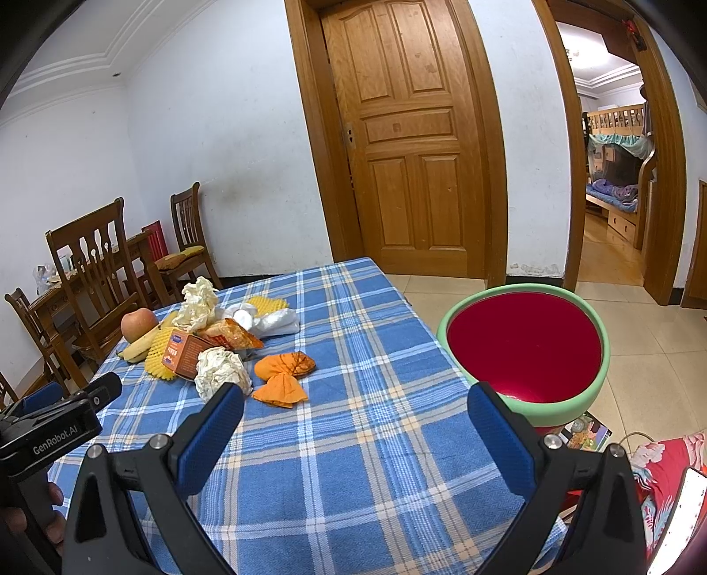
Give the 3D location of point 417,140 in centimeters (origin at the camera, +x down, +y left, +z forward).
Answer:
(-92.8, -35.3, 127.5)

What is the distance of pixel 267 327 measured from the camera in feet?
1.082

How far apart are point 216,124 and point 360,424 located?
1973 millimetres

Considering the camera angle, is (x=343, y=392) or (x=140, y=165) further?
(x=140, y=165)

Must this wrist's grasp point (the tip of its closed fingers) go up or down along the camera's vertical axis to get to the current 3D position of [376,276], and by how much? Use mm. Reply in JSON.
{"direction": "up", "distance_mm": 91}

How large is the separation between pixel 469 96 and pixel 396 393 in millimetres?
1530

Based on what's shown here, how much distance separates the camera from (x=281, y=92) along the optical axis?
1.133 meters

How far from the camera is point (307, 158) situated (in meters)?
1.319

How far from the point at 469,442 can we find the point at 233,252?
6.590 ft

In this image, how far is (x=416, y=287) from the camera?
5.171ft

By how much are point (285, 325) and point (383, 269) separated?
1495 mm

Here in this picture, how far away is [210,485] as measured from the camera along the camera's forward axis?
0.163m

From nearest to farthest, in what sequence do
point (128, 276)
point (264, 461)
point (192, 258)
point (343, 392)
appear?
point (264, 461)
point (343, 392)
point (128, 276)
point (192, 258)

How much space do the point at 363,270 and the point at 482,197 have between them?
1182 mm

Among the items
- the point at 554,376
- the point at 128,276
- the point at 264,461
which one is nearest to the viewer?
the point at 264,461

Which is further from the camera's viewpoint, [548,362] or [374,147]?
[374,147]

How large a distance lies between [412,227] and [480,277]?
525mm

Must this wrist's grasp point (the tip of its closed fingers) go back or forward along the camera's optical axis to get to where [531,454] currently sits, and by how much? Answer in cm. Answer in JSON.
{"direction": "back", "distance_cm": 7.3}

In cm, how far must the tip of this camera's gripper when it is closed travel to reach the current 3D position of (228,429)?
6.5

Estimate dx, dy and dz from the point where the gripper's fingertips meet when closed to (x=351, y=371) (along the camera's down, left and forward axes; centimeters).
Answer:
(2.8, 0.4, 13.9)

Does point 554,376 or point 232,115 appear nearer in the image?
point 554,376

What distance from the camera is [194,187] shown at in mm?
1543

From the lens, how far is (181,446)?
61 millimetres

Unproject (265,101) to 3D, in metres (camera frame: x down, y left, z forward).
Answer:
(-1.201, 0.520, 1.187)

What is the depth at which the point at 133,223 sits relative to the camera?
2.100 meters

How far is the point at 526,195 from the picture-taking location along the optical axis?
103.0cm

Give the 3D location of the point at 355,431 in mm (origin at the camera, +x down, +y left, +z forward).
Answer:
(100, -1, 204)
